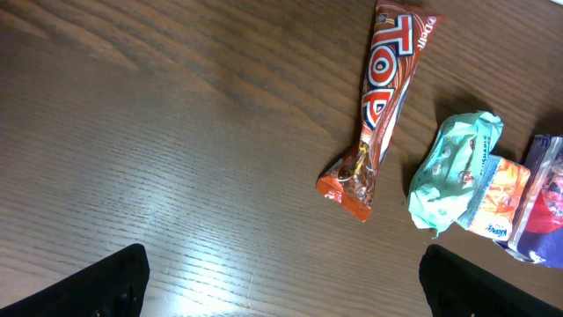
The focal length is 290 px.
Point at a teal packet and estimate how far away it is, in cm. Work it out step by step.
Location: (444, 184)
Edge pixels: (422, 228), (481, 111)
Apparent span = sqrt((481 - 422)^2 + (228 - 111)^2) = 131 px
Real span ≈ 11.1 cm
Depth = focal length * real span / apparent span = 290 * 11.1 / 131 = 24.6 cm
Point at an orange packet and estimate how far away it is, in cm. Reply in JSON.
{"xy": [405, 23], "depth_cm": 21.5}
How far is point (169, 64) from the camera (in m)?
0.218
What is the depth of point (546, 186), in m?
0.262
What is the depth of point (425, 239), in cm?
29.3
